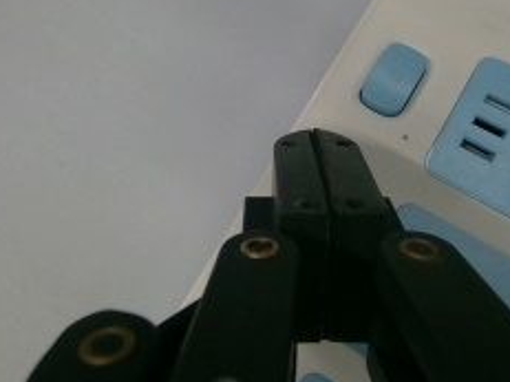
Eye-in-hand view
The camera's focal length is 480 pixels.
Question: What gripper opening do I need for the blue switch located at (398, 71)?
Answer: 0.4 inches

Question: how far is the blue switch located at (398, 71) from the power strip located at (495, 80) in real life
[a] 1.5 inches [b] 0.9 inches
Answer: b

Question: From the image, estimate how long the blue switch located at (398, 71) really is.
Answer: 0.7 inches

